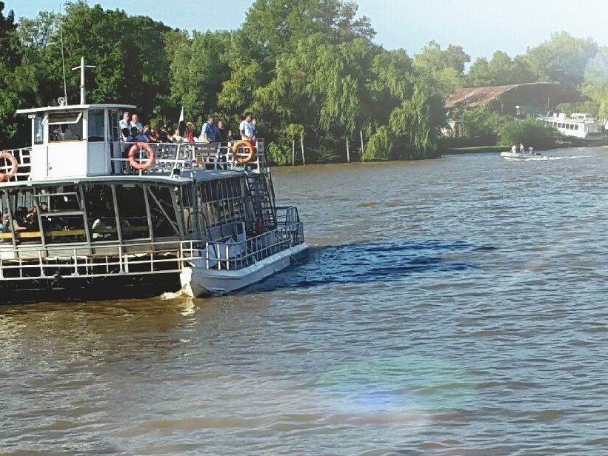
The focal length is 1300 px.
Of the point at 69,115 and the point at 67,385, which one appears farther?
the point at 69,115

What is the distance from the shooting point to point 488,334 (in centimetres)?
2576

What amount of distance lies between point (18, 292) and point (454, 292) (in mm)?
10609

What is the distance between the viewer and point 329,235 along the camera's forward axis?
5126 centimetres

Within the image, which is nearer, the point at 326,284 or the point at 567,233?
the point at 326,284

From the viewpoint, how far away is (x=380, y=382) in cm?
2129

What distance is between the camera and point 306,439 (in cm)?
1765

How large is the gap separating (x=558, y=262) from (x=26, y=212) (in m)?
15.8

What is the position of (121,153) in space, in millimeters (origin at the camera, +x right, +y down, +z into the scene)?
(-4457, -1814, 31700)

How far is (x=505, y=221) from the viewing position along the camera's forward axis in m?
54.6

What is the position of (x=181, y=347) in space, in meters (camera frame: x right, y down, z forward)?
(-2.40, 2.35, 25.58)

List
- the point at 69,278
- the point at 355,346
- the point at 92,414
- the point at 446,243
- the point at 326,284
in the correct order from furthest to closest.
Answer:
the point at 446,243 > the point at 326,284 > the point at 69,278 > the point at 355,346 > the point at 92,414

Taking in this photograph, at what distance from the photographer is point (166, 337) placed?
26849mm

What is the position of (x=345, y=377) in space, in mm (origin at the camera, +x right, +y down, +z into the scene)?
(693, 2509, 21822)

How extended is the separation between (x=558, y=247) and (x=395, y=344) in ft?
61.8

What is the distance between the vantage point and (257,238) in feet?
122

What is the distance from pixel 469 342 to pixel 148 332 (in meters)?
6.94

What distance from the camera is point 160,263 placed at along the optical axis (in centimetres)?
3098

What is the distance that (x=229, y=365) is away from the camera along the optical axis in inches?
927

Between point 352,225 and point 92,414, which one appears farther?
point 352,225

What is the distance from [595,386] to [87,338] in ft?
37.0

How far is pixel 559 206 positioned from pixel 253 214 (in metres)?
26.2

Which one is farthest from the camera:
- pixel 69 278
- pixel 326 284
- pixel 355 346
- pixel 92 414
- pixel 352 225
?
pixel 352 225
